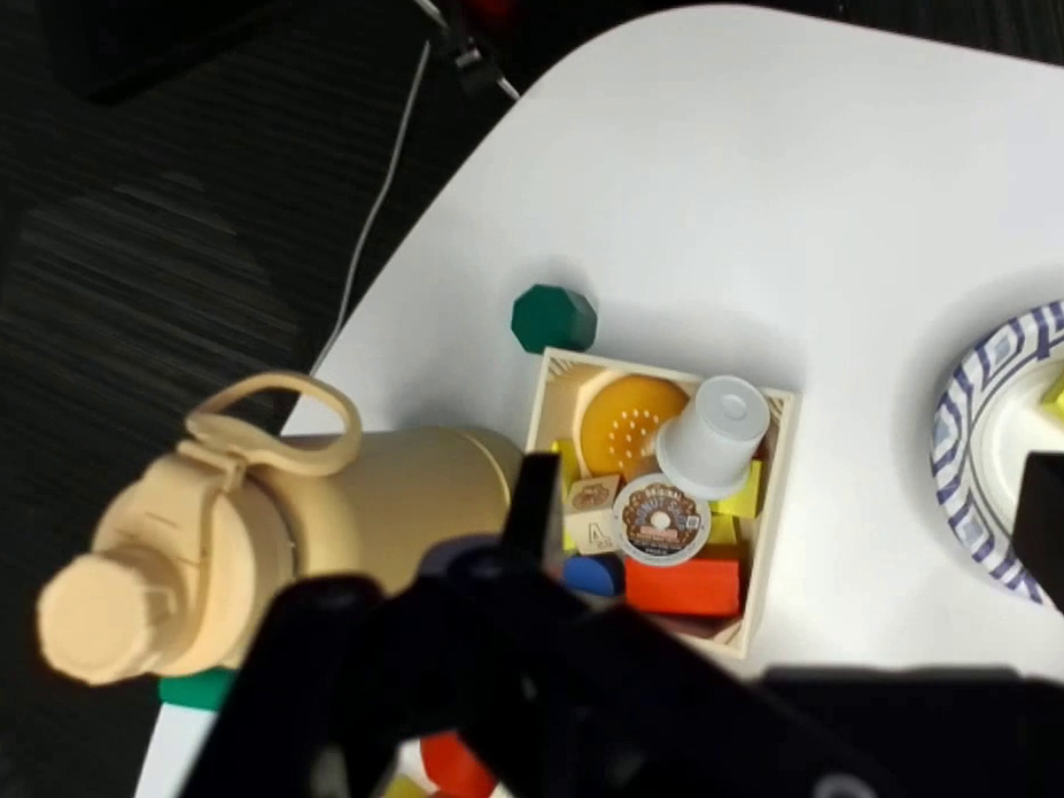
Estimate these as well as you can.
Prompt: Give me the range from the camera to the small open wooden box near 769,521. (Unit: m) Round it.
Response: 0.43 meters

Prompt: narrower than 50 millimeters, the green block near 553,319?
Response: yes

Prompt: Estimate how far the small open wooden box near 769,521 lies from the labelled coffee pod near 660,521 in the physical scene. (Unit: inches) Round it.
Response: 2 inches

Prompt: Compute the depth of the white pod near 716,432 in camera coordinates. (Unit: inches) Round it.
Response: 15 inches

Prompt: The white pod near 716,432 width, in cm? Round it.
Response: 4 centimeters

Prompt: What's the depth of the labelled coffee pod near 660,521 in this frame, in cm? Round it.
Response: 42 centimeters

